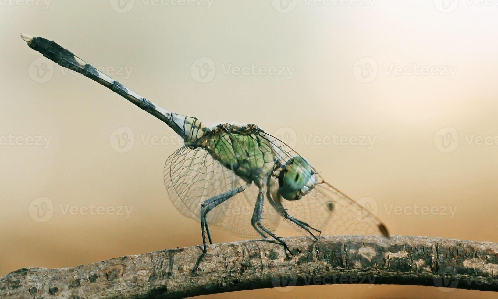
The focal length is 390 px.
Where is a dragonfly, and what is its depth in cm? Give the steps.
Location: (237, 174)
Edges: (23, 39), (387, 236)
Apparent size = sqrt((387 - 23)^2 + (236 - 39)^2) = 414 px
Actual size ≈ 3.9 cm
Depth = focal length * actual size / apparent size = 390 * 3.9 / 414 = 3.7 cm
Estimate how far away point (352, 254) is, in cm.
3.1
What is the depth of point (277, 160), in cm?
3.6
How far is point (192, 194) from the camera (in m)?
0.038
